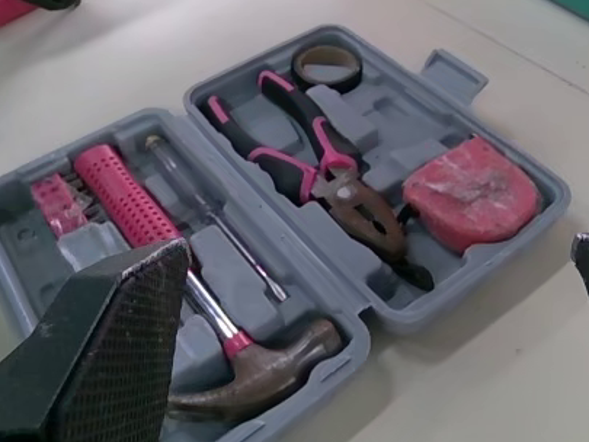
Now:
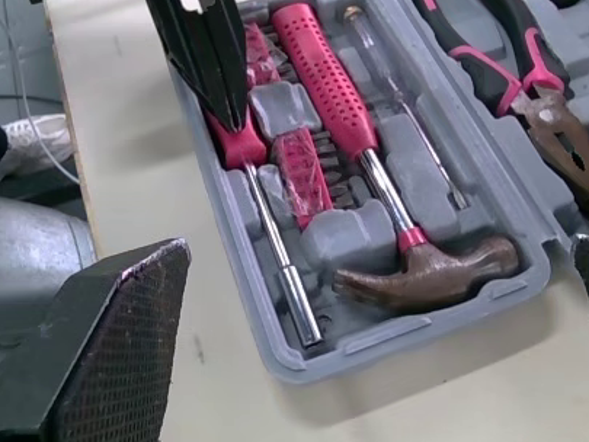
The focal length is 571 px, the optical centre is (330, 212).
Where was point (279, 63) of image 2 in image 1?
[85, 206]
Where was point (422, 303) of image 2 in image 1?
[255, 406]
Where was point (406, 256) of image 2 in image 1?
[233, 363]
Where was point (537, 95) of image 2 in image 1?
[333, 176]
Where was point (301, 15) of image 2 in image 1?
[101, 156]
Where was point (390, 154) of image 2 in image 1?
[204, 267]
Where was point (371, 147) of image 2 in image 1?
hidden
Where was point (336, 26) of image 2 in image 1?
[141, 157]
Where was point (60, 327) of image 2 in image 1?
on the gripper
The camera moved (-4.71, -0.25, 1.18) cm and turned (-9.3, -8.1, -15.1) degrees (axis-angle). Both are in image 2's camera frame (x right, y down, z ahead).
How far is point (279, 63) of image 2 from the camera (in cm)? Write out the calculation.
Match in image 1: (85, 206)
Lens distortion: small
With the camera's turn undone = (85, 206) rotated by (9.3, 8.1, 15.1) degrees = (192, 64)
Parallax in x = 192 − 279 = -87 px
Pixels from centre = 192 − 330 = -138 px
Depth = (focal length × move right − pixels from centre × move ahead) ÷ parallax = (571 × (-4.71) − (-138) × 1.18) ÷ (-87) = (-2689.41 − (-162.84)) ÷ (-87) = -2526.57 ÷ (-87) = 29.0 cm
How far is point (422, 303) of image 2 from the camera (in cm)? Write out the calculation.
Match in image 1: (255, 406)
Lens distortion: small
With the camera's turn undone = (255, 406) rotated by (9.3, 8.1, 15.1) degrees = (303, 292)
Parallax in x = 303 − 422 = -119 px
Pixels from centre = 303 − 330 = -27 px
Depth = (focal length × move right − pixels from centre × move ahead) ÷ parallax = (571 × (-4.71) − (-27) × 1.18) ÷ (-119) = (-2689.41 − (-31.86)) ÷ (-119) = -2657.55 ÷ (-119) = 22.3 cm
